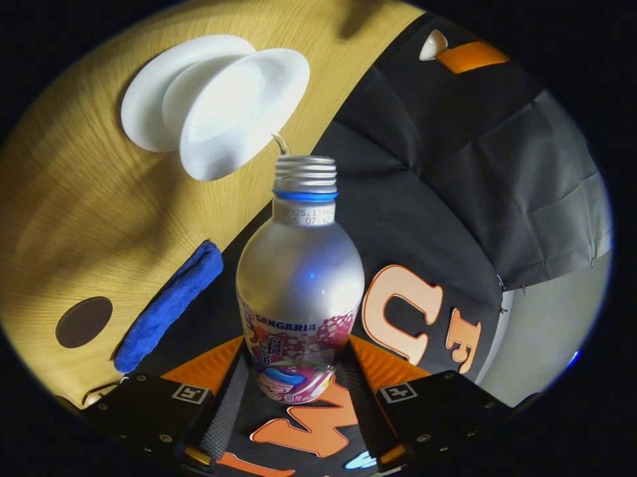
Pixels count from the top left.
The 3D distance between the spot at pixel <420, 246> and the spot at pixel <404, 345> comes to 13.2 in.
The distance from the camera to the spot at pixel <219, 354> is 4.0 in.
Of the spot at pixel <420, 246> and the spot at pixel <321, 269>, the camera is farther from the spot at pixel <420, 246>.
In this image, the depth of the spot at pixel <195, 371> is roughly 3.0 in.
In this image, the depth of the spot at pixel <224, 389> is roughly 2.7 in.
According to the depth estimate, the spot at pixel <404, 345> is 19.5 in from the camera.
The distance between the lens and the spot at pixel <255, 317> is 3.2 in.
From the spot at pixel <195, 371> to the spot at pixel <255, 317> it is 2.2 in.
